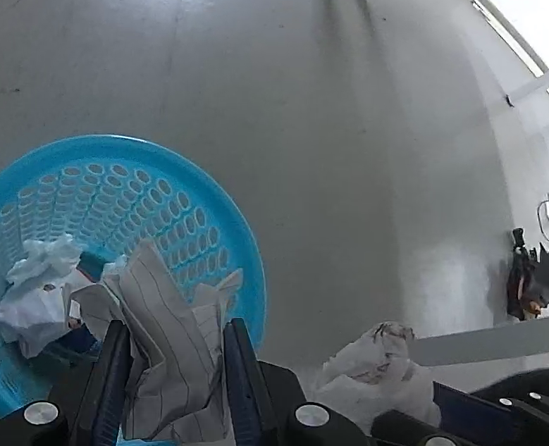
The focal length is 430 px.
[request] Please tell me the depth of pixel (278,159) as seen from the camera.
[reply] 30.7 inches
[request] How much distance separates the camera from pixel (485,149)?
[reply] 54.1 inches
[request] 20 inches — is pixel (307,22) closer than that to the camera? Answer yes or no.
[reply] no
[request] Work out how far pixel (476,2) is from the camera's viewpoint.
[reply] 81.8 inches
[request] Which one is less deep in the scene, pixel (473,161) or pixel (142,321)?
[reply] pixel (142,321)
[request] Distance of pixel (58,413) from the lens?
[reply] 2.7 inches
